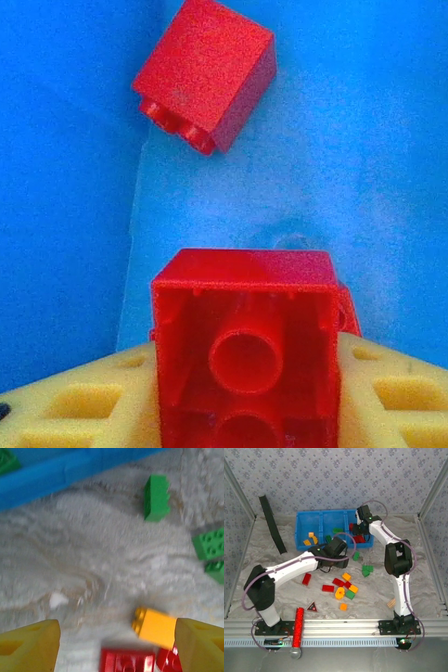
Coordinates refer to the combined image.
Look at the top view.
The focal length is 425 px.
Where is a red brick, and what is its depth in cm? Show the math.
Location: (244, 301)
Edges: (156, 353), (336, 353)
Span in pixels = 336 − 156 = 180 px
Real span ≈ 3.1 cm
Distance = focal length × real span / span in pixels = 425 × 3.1 / 180 = 7.3 cm
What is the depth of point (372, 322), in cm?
15.3
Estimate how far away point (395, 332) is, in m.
0.152
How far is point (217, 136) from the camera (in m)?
0.142
